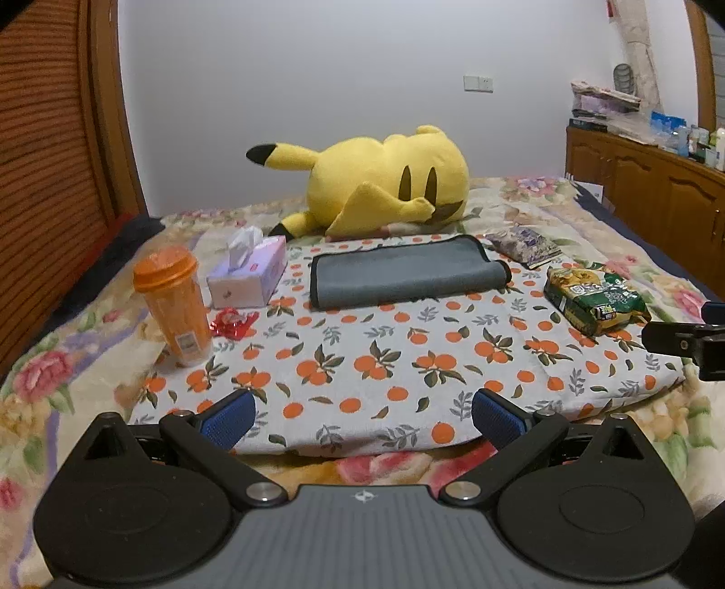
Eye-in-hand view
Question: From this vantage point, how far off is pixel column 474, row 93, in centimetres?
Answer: about 144.0 centimeters

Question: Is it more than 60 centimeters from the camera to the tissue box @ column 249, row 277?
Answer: nope

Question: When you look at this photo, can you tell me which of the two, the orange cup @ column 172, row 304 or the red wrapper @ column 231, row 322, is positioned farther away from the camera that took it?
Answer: the red wrapper

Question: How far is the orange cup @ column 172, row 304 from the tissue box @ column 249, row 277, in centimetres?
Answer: about 14.4 centimeters

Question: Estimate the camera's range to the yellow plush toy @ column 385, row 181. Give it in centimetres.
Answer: about 69.0 centimeters

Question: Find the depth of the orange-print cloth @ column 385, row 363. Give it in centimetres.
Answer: about 36.4 centimeters

